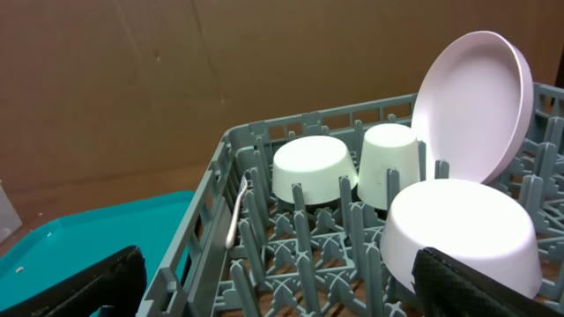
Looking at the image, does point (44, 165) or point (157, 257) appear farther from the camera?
point (44, 165)

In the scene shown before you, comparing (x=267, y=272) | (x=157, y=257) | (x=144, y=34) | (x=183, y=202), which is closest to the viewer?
(x=267, y=272)

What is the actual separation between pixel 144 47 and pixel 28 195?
18.47 inches

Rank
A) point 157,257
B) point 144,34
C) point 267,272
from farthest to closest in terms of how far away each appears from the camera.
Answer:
point 144,34, point 157,257, point 267,272

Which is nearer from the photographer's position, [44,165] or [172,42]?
[172,42]

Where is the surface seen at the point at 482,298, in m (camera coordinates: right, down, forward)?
(0.046, 0.032, 0.064)

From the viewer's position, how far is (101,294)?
73 mm

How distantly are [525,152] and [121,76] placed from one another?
72.2 cm

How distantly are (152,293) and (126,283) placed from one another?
0.14 meters

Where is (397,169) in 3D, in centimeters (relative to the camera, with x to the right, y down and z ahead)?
(12.9, 1.3, 31.2)

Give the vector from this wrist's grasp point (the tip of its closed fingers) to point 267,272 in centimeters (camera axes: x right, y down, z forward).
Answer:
(-1.3, 9.0, 21.3)

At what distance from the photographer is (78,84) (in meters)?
0.59

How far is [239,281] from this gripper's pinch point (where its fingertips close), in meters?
0.14

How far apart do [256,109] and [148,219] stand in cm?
29.1

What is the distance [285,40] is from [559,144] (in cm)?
43.6

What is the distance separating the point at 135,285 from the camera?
0.09 metres

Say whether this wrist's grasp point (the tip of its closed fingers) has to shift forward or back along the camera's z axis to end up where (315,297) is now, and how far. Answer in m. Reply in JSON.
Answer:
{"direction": "forward", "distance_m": 0.139}

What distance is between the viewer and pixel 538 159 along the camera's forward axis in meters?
0.33

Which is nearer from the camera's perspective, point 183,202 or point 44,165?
point 183,202

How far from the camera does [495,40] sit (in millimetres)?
301

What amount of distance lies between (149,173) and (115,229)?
20.8 centimetres

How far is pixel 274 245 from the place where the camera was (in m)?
0.34

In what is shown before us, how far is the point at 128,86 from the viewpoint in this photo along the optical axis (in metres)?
0.59

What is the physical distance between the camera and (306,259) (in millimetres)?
219

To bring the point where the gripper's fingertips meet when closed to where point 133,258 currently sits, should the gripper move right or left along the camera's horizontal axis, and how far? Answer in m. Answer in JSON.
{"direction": "left", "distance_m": 0.045}

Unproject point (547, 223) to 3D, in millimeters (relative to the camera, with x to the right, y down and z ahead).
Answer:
(273, 67, 288)

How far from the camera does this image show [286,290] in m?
0.26
